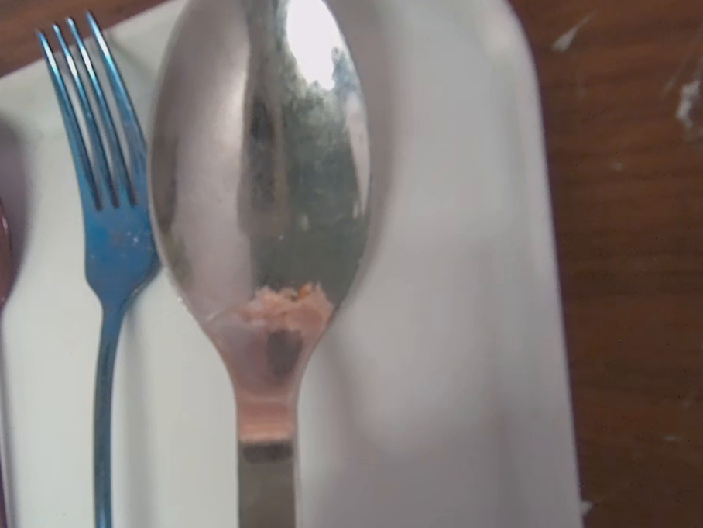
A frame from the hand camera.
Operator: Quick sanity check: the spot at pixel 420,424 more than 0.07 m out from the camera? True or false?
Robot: true
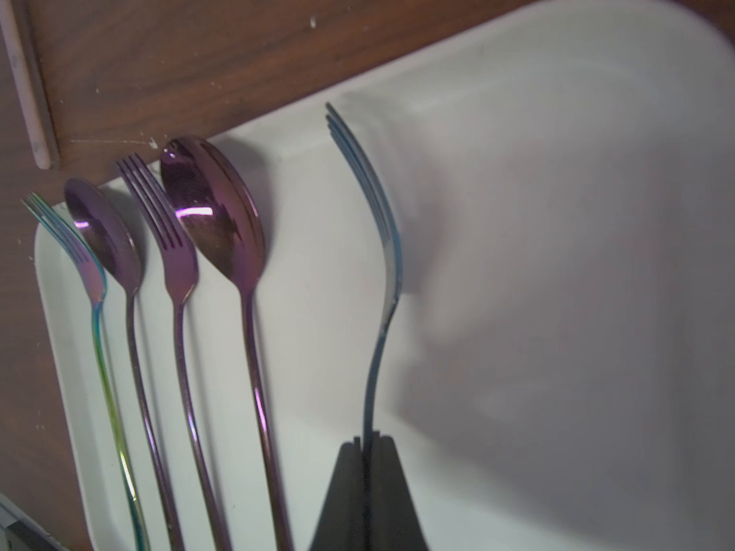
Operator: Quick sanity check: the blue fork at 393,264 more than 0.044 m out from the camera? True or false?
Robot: true
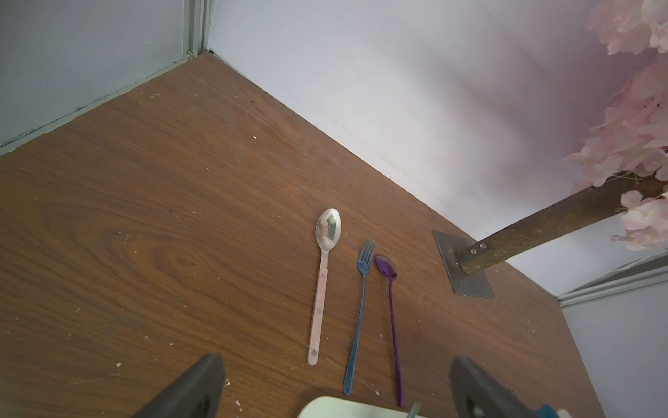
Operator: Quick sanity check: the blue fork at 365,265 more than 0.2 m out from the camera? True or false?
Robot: true
